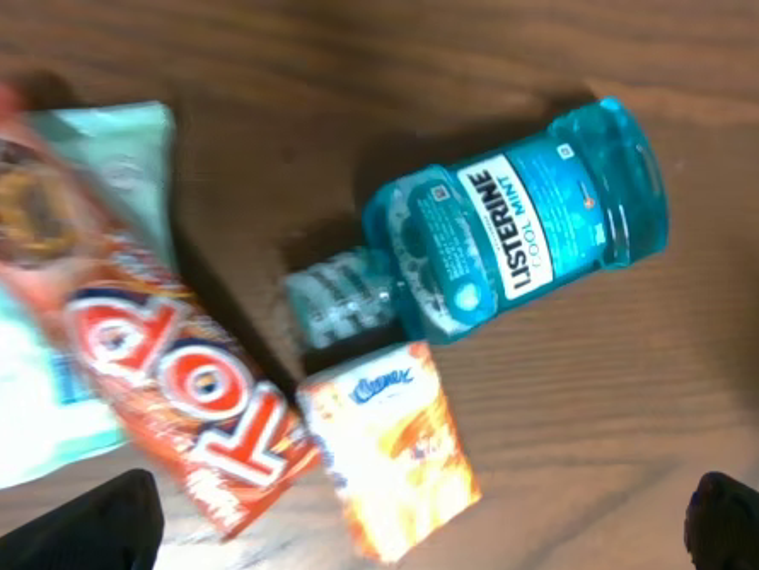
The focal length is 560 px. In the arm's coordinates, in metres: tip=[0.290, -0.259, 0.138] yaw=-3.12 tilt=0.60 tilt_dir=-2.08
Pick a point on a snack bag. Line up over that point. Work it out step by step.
Snack bag: at (372, 401)
Spot straight below the gripper: (313, 413)
Gap right in the image: about 0.021 m
Gap up in the image: about 0.004 m
Image right, in the arm's axes = (cos(yaw), sin(yaw)) = (cos(-3.12), sin(-3.12)) = (-1.000, -0.022)
Image up, in the arm's axes = (-sin(yaw), cos(yaw)) = (0.022, -1.000)
Move = gap right * image right + gap up * image up = 0.021 * (-1.000, -0.022) + 0.004 * (0.022, -1.000) = (-0.021, -0.004) m
Target = tip + move = (0.290, -0.259) + (-0.021, -0.004) = (0.269, -0.263) m
Length of the move = sqrt((-0.021)^2 + (-0.004)^2) = 0.021 m
Already lined up (within 0.02 m)? 0.021 >= 0.02, so no
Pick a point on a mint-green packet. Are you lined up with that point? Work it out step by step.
Mint-green packet: at (43, 425)
Spot straight below the gripper: (313, 413)
Gap right in the image: about -0.089 m
Gap up in the image: about -0.002 m
Image right, in the arm's axes = (cos(yaw), sin(yaw)) = (cos(-3.12), sin(-3.12)) = (-1.000, -0.022)
Image up, in the arm's axes = (-sin(yaw), cos(yaw)) = (0.022, -1.000)
Move = gap right * image right + gap up * image up = -0.089 * (-1.000, -0.022) + (-0.002) * (0.022, -1.000) = (0.089, 0.004) m
Target = tip + move = (0.290, -0.259) + (0.089, 0.004) = (0.379, -0.255) m
Length of the move = sqrt(0.089^2 + 0.004^2) = 0.089 m
Lined up (within 0.02 m)? 0.089 >= 0.02, so no
